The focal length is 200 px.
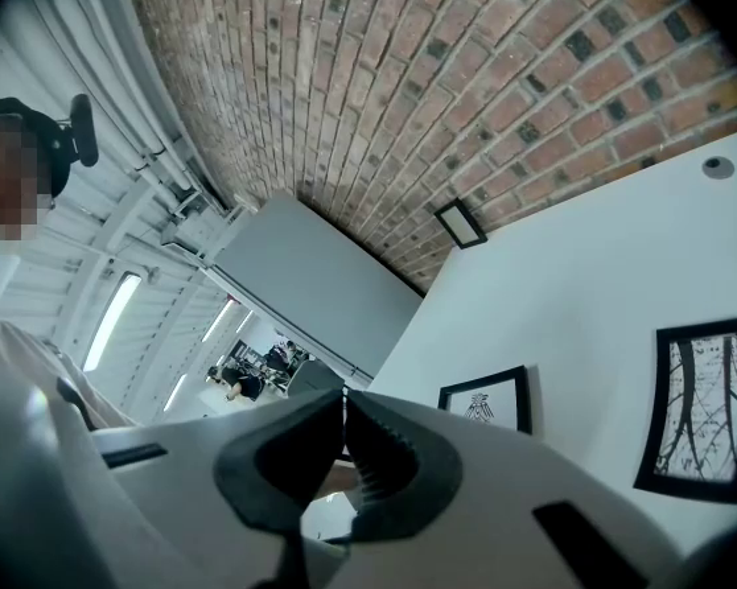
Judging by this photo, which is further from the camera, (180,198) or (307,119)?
(180,198)

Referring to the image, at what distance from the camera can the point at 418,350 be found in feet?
1.68

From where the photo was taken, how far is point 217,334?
3.38 metres

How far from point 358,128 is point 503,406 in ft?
2.35

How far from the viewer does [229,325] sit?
3.52 m

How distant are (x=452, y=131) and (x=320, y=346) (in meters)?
0.89

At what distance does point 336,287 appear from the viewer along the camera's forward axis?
3.028 ft

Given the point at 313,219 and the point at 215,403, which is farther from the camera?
the point at 215,403

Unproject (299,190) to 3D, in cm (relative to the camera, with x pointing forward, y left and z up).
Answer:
(95.5, 36.1, 55.7)

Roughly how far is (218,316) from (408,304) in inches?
158.14

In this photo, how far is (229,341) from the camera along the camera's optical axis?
11.411 ft

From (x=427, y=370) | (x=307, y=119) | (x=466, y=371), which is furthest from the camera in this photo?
(x=307, y=119)

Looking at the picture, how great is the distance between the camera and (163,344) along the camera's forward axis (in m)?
2.43

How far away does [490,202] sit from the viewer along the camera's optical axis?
477 mm

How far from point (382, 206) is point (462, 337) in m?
0.57

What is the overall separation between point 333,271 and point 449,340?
0.64 metres

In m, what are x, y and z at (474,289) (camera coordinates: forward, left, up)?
(0.469, -0.263, 0.011)

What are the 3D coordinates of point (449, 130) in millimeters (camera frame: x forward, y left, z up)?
(372, -195, 376)

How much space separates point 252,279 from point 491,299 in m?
0.88

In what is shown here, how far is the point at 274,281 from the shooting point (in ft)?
2.72

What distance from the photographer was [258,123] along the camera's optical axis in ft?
2.00

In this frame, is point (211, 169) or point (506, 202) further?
point (211, 169)

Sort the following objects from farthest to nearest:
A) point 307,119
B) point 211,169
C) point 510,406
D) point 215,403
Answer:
point 215,403 > point 211,169 > point 307,119 > point 510,406
